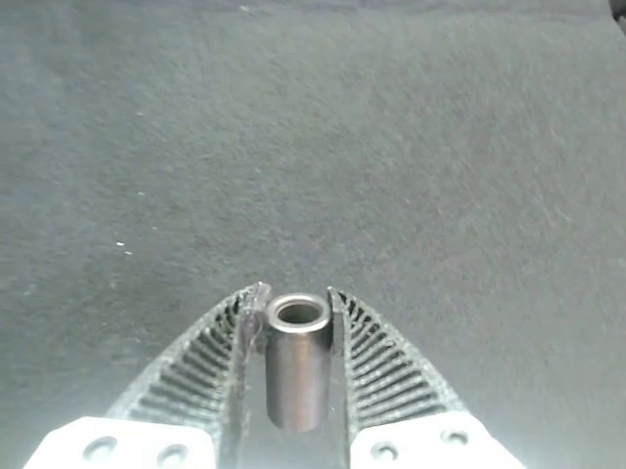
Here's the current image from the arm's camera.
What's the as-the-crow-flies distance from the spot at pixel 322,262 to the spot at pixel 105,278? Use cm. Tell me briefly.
Best guess: 9.1 centimeters.
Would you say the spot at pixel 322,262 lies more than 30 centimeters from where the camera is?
no
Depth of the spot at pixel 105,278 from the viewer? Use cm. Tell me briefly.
Roughly 16.5 centimeters from the viewpoint.
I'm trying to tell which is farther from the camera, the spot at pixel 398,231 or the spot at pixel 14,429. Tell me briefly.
That's the spot at pixel 398,231.
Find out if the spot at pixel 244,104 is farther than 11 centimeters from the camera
yes
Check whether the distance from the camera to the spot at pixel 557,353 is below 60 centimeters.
yes
